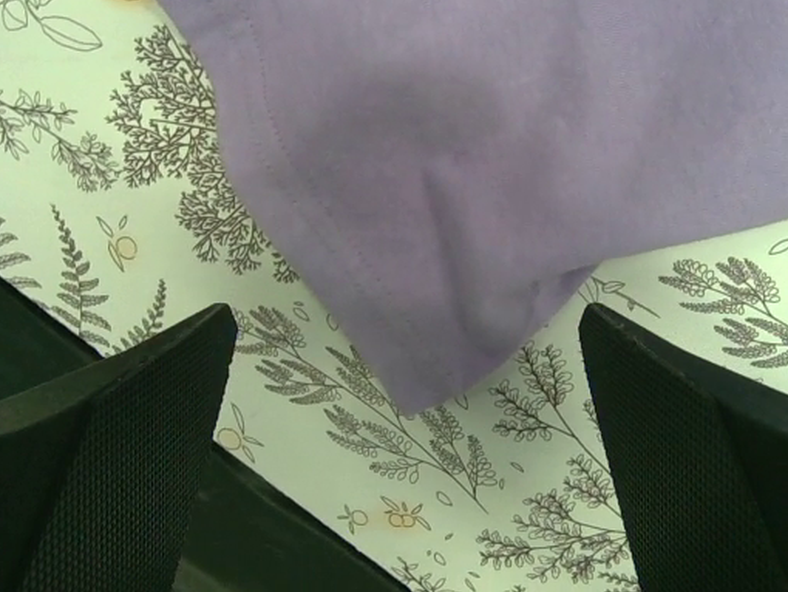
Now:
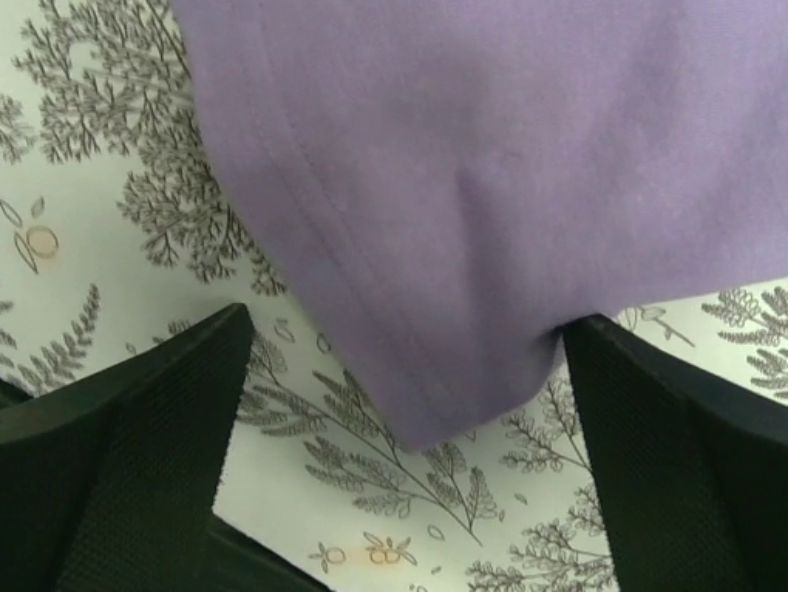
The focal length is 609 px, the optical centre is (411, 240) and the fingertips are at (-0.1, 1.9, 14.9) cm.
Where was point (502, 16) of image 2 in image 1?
[428, 44]
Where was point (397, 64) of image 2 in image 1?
[349, 88]
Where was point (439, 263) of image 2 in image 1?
[414, 247]
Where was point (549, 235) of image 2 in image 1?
[495, 216]
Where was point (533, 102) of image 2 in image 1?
[468, 109]
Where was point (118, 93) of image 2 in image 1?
[172, 134]
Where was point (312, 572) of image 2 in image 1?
[342, 533]
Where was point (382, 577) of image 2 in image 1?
[402, 541]
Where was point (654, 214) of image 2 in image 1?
[580, 190]
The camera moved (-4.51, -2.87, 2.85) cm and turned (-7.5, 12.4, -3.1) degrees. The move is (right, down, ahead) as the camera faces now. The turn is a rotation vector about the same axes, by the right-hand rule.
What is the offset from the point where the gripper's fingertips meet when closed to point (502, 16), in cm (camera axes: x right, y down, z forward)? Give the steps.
Same point in image 1: (428, 44)
Lens distortion: small
With the camera's turn undone = (428, 44) rotated by (7.5, -12.4, 3.1) degrees = (306, -55)
Shift in x = 306 − 502 = -196 px
Pixels from centre = 306 − 411 = -105 px
Depth = (focal length × move right − pixels from centre × move ahead) / shift = (609 × (-4.51) − (-105) × 2.85) / (-196) = (-2746.59 − (-299.25)) / (-196) = -2447.34 / (-196) = 12.5 cm
Right of the camera = (x − centre x) × depth / focal length = (502 − 411) × 12.5 / 609 = 1.9 cm
Down from the camera = (y − centre y) × depth / focal length = (16 − 240) × 12.5 / 609 = -4.6 cm
Offset = (right, down, depth) − fingertips = (1.9, -4.6, 12.5) − (-0.1, 1.9, 14.9) = (2.0, -6.5, -2.4) cm
Between the fingers? no
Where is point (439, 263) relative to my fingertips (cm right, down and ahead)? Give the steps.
Same point in image 1: (414, 247)
Lens distortion: small
With the camera's turn undone = (414, 247) rotated by (7.5, -12.4, 3.1) degrees = (281, 162)
Shift in x = 281 − 439 = -158 px
Pixels from centre = 281 − 411 = -130 px
Depth = (focal length × move right − pixels from centre × move ahead) / shift = (609 × (-4.51) − (-130) × 2.85) / (-158) = (-2746.59 − (-370.5)) / (-158) = -2376.09 / (-158) = 15.0 cm
Right of the camera = (x − centre x) × depth / focal length = (439 − 411) × 15.0 / 609 = 0.7 cm
Down from the camera = (y − centre y) × depth / focal length = (263 − 240) × 15.0 / 609 = 0.6 cm
Offset = (right, down, depth) − fingertips = (0.7, 0.6, 15.0) − (-0.1, 1.9, 14.9) = (0.8, -1.3, 0.1) cm
Between the fingers? maybe
